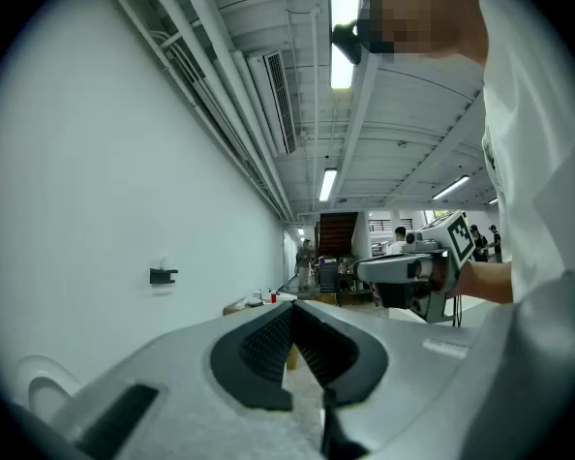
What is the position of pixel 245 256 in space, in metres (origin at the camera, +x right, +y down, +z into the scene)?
(-0.692, 0.431, 2.328)

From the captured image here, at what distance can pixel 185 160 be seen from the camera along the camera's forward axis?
111.5 cm

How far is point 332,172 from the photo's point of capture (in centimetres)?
249.1

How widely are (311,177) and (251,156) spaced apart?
57.72 inches

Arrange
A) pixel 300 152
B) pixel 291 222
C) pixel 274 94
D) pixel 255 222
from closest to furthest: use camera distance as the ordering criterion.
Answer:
pixel 274 94 < pixel 300 152 < pixel 255 222 < pixel 291 222

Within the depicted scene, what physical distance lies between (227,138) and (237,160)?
34.4cm

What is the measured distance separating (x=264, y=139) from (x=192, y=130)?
98.1 cm

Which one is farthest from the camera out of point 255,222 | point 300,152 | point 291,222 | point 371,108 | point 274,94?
point 291,222

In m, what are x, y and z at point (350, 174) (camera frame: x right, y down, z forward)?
(1.361, -1.187, 2.887)

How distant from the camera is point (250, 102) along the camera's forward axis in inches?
49.70

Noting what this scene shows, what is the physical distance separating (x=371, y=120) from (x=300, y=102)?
103.9cm

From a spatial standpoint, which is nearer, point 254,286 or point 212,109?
point 212,109

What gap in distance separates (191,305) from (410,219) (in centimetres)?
545.4

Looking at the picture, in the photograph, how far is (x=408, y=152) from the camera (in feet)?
6.74

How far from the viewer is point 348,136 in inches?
72.15

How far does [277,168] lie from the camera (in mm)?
2758

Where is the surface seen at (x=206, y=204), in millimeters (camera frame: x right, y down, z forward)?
(-877, -275, 1455)

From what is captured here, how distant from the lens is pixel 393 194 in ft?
10.70

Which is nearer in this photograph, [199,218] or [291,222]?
[199,218]

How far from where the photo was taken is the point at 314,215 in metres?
4.31

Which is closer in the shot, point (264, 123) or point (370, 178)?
point (264, 123)

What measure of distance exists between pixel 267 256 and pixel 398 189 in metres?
3.67

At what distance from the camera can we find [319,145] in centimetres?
220.4
